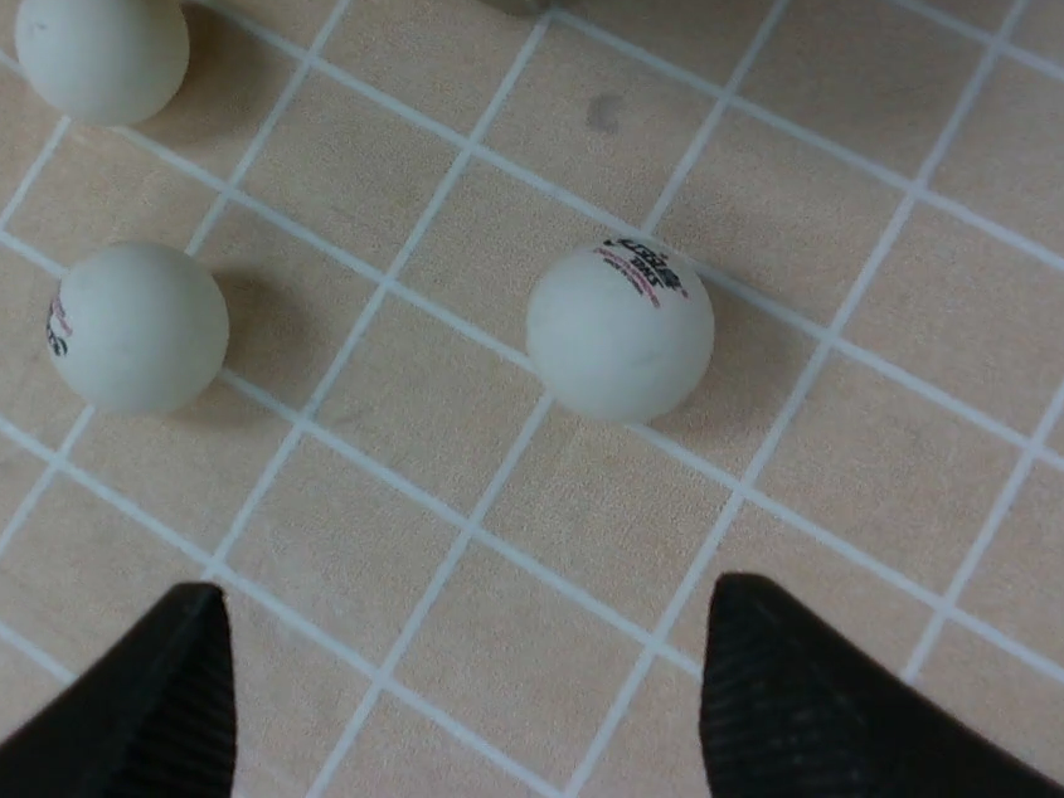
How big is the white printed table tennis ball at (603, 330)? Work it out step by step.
Real size ≈ 3.8 cm
Opposite edges: (526, 330), (713, 330)
Apparent size = 713 - 526 = 187 px
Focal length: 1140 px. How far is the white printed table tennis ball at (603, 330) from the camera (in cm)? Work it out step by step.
Distance from the camera = focal length · real size / apparent size = 1140 · 3.8 / 187 = 23.2 cm
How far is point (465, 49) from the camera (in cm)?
28.5
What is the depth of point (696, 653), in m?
0.253
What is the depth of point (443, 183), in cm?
28.0
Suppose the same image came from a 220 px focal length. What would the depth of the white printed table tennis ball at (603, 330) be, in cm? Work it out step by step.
Distance from the camera = focal length · real size / apparent size = 220 · 3.8 / 187 = 4.5 cm
